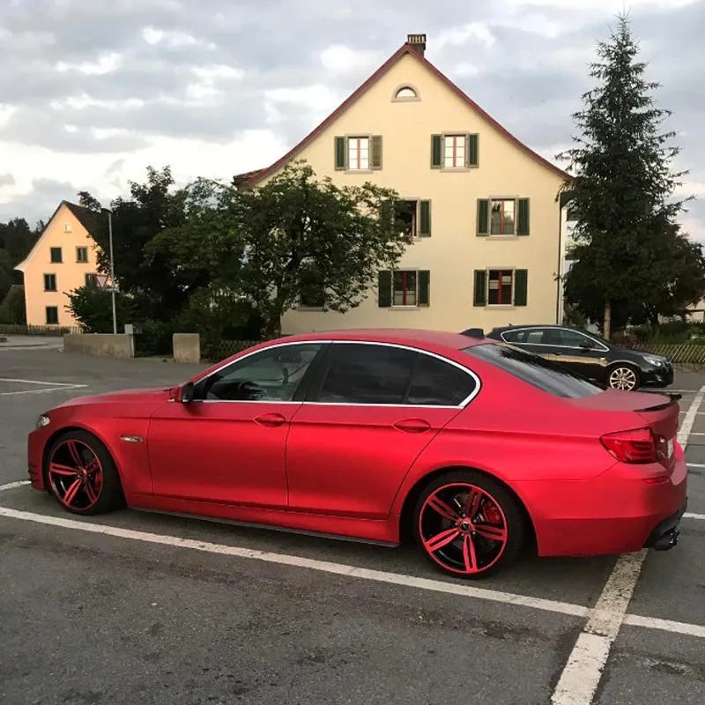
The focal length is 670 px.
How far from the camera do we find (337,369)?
4359 millimetres

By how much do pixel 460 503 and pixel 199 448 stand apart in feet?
5.86

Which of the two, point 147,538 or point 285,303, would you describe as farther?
point 285,303

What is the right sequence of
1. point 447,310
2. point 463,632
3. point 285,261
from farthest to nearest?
point 447,310 → point 285,261 → point 463,632

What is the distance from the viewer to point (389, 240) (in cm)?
2202

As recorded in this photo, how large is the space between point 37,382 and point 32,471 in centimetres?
1123

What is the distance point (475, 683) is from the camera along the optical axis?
2850 millimetres

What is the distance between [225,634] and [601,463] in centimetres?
212

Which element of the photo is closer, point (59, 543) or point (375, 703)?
point (375, 703)

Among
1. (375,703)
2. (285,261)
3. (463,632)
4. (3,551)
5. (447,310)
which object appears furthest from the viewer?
(447,310)

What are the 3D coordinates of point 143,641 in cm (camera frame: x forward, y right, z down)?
(321, -100, 138)

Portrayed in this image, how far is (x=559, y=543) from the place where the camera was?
3.66 metres

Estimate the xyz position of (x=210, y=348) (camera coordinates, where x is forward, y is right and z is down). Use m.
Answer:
(22.23, -4.69, -0.13)

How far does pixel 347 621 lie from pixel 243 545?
4.30ft

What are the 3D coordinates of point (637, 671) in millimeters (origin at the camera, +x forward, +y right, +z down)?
(2936, 1241, 1391)

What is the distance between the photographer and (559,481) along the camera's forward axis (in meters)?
3.62

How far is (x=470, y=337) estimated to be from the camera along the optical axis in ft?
15.3

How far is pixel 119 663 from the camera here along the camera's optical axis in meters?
3.01

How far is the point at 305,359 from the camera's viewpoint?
4.49m

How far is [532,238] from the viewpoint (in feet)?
96.0

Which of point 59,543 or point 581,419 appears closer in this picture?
point 581,419

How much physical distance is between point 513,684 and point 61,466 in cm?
380

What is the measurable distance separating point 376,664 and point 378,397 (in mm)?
1615
